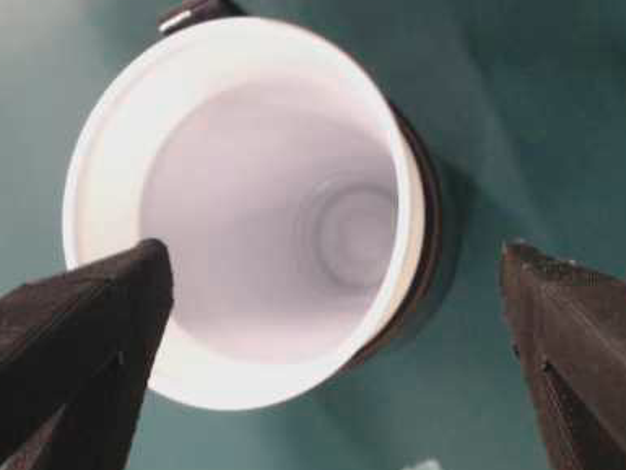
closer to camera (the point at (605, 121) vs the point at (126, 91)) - The point at (126, 91).
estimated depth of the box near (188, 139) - Can't see any box.
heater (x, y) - Not in the image.
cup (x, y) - (251, 208)
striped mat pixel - Not in the image.
